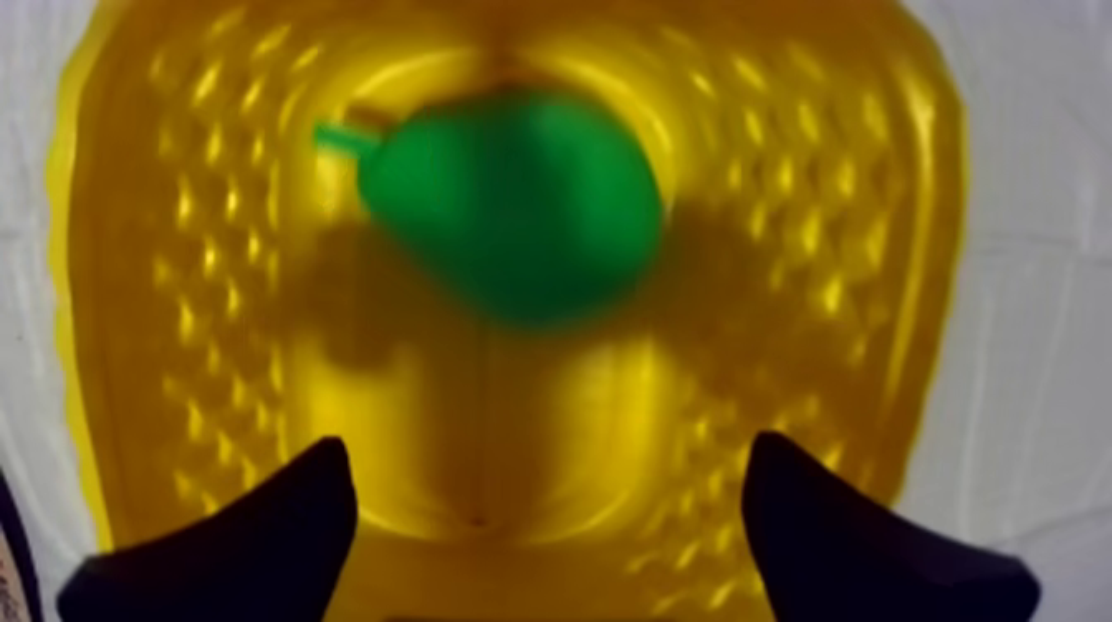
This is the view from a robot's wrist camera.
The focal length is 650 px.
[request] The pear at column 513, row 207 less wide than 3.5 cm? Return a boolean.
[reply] False
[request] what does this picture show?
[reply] a blurry green pear-shaped object with a stem sits on a shiny yellow textured surface, with two dark gripper fingers at the bottom of the view.
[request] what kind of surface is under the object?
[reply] it's on a shiny yellow, tray-like surface with a bumpy texture.
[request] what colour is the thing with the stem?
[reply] it's green.
